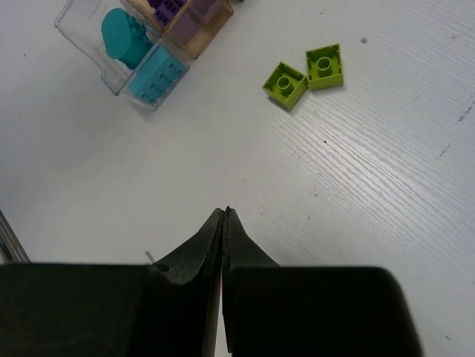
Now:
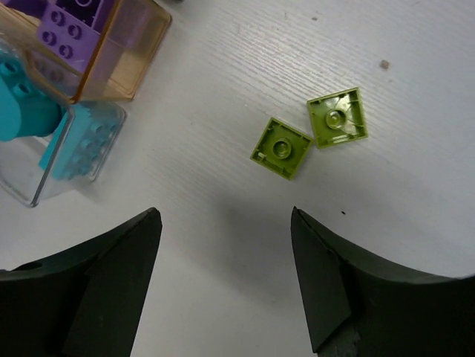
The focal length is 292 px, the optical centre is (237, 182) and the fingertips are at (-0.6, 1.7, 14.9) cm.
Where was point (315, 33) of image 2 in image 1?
[320, 21]
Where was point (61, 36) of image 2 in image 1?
[167, 13]
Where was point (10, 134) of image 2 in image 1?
[118, 55]
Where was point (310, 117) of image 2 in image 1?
[306, 63]
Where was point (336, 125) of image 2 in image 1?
[323, 67]
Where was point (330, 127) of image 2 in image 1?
[319, 69]
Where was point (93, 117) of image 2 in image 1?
[169, 55]
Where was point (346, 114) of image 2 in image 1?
[330, 60]
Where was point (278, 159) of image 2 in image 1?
[281, 90]
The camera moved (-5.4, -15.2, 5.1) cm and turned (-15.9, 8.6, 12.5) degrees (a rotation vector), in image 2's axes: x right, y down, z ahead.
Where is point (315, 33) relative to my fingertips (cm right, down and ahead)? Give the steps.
Same point in image 1: (320, 21)
Lens distortion: small
Without the rotation = (320, 21) rotated by (15.9, -8.6, -12.5) degrees = (234, -114)
Parallax in y = -114 - 33 = -147 px
Pixels from centre = -114 - 182 = -296 px
Depth = (focal length · move down - pixels from centre · move ahead) / parallax = (292 · (-15.2) - (-296) · 5.1) / (-147) = (-4438.4 - (-1509.6)) / (-147) = -2928.8 / (-147) = 19.9 cm
Right of the camera = (x - centre x) · depth / focal length = (315 - 237) · 19.9 / 292 = 5.3 cm
Down from the camera = (y - centre y) · depth / focal length = (33 - 182) · 19.9 / 292 = -10.2 cm
Offset = (right, down, depth) - fingertips = (5.3, -10.2, 19.9) - (-0.6, 1.7, 14.9) = (5.9, -11.9, 5.0) cm
Is that point where the fingertips would close? no
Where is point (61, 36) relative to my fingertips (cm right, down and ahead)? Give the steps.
Same point in image 1: (167, 13)
Lens distortion: small
Without the rotation = (167, 13) rotated by (15.9, -8.6, -12.5) degrees = (37, -104)
Parallax in y = -104 - 36 = -140 px
Pixels from centre = -104 - 182 = -286 px
Depth = (focal length · move down - pixels from centre · move ahead) / parallax = (292 · (-15.2) - (-286) · 5.1) / (-140) = (-4438.4 - (-1458.6)) / (-140) = -2979.8 / (-140) = 21.3 cm
Right of the camera ≈ -13.0 cm
Down from the camera ≈ -10.9 cm
Offset = (right, down, depth) - fingertips = (-13.0, -10.9, 21.3) - (-0.6, 1.7, 14.9) = (-12.4, -12.6, 6.4) cm
Is that point where the fingertips would close? no
